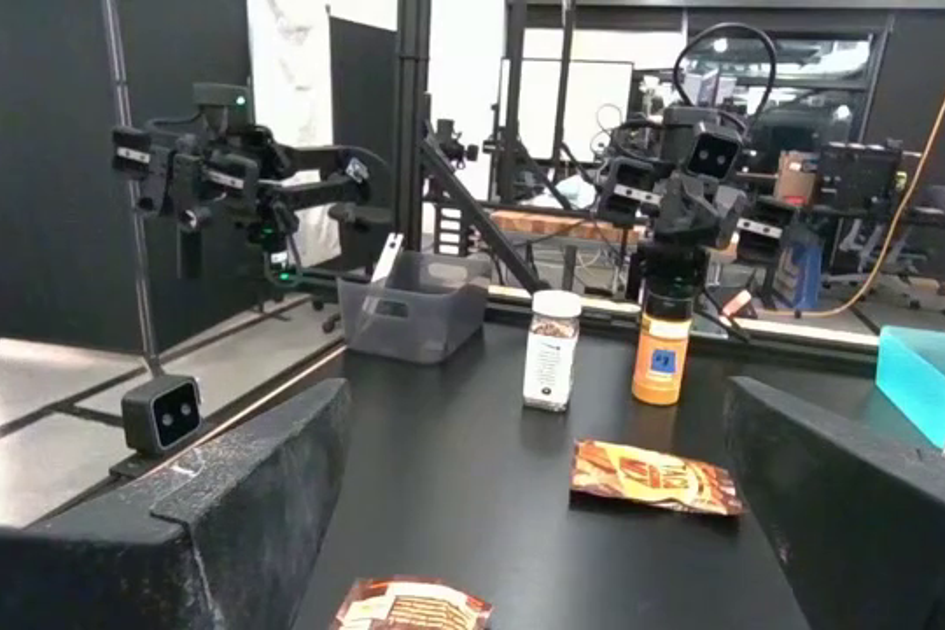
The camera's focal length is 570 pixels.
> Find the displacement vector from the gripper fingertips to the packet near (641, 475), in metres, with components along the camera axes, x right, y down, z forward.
(0.098, 0.105, 0.315)
